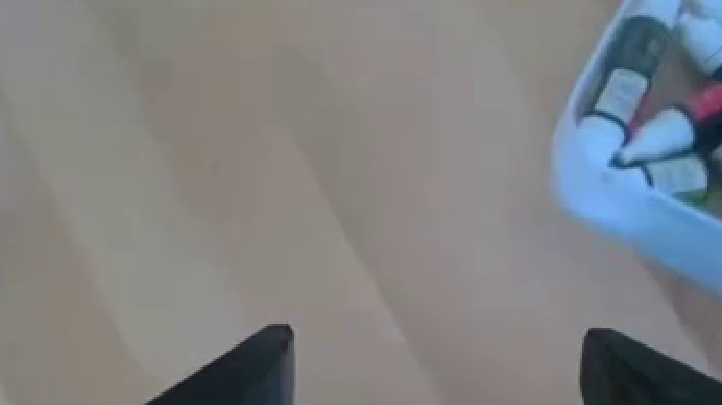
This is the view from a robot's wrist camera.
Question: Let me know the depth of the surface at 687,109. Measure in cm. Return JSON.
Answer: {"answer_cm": 25.2}

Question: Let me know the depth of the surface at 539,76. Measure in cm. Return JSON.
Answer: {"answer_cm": 27.6}

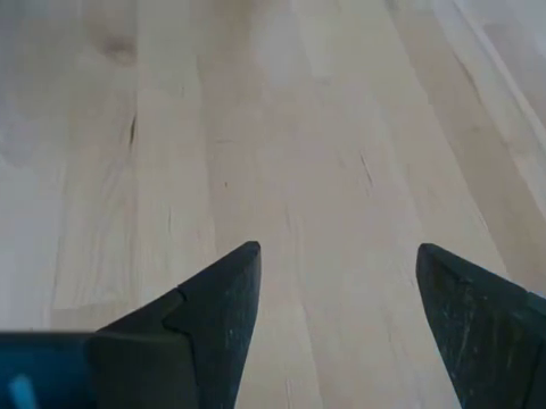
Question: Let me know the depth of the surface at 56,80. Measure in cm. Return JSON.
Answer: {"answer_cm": 29.9}

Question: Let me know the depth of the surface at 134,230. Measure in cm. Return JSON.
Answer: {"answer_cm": 24.1}

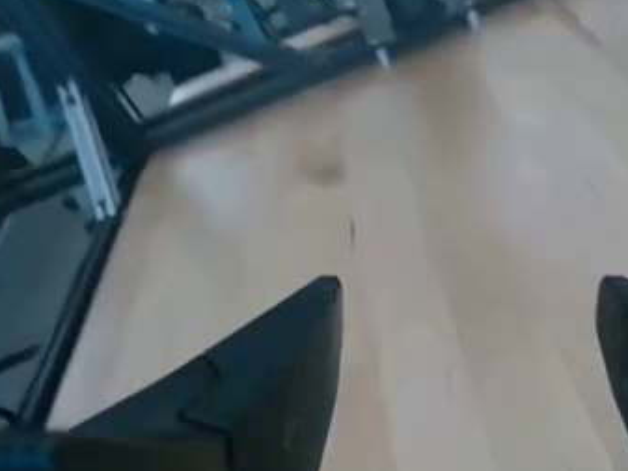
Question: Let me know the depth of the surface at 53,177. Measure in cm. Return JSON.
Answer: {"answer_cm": 77.0}

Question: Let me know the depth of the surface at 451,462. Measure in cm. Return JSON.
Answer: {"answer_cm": 27.6}

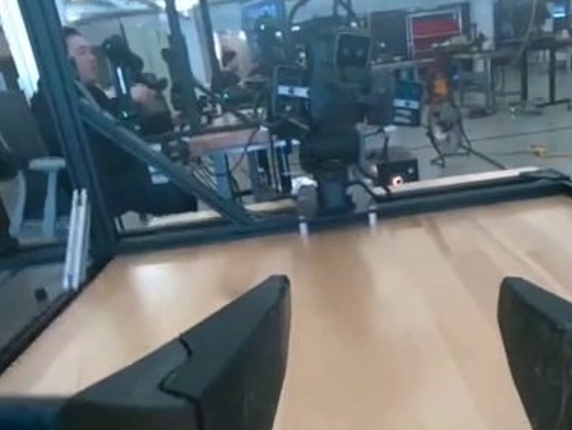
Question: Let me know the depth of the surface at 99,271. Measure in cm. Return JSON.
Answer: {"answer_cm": 74.9}

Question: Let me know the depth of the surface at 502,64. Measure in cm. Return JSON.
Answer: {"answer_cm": 439.9}

